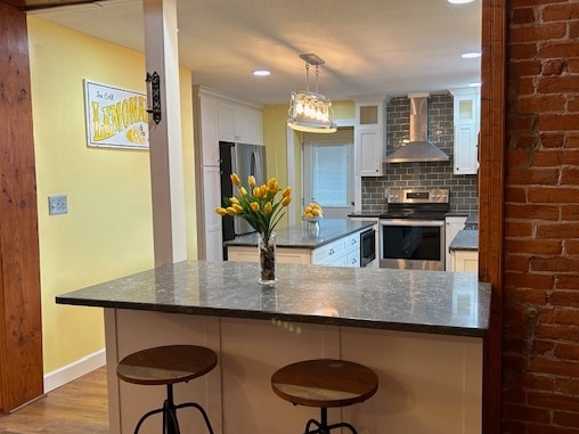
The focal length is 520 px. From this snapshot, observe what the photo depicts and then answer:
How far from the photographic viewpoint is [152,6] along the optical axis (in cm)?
252

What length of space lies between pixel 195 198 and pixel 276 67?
1.59 m

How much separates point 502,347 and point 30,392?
2.71 m

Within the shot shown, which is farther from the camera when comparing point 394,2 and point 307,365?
point 394,2

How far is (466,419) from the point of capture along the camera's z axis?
70.6 inches

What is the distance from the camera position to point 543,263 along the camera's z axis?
202cm

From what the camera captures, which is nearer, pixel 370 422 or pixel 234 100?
pixel 370 422

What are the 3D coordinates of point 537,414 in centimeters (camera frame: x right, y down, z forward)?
(100, 80, 206)

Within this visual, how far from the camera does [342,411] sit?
77.0 inches

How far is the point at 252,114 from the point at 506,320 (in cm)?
532

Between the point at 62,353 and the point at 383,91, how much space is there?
4.56 metres

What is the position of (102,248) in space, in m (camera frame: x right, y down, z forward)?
(-1.37, 0.23, 3.81)

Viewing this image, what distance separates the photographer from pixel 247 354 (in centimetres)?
207

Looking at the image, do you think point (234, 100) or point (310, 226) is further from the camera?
point (234, 100)

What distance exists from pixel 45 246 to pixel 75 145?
0.72 meters

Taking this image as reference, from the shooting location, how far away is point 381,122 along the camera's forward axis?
6.55 m

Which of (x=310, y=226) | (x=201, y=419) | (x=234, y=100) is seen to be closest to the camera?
(x=201, y=419)

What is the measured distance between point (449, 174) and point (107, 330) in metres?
5.20

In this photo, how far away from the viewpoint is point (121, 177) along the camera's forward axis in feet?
13.1

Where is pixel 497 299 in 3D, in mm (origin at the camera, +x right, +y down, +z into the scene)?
(844, 333, 2072)

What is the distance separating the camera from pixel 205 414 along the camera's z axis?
6.89 feet

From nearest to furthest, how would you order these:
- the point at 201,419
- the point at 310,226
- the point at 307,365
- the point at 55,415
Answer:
the point at 307,365 → the point at 201,419 → the point at 55,415 → the point at 310,226

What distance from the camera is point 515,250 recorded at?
80.9 inches
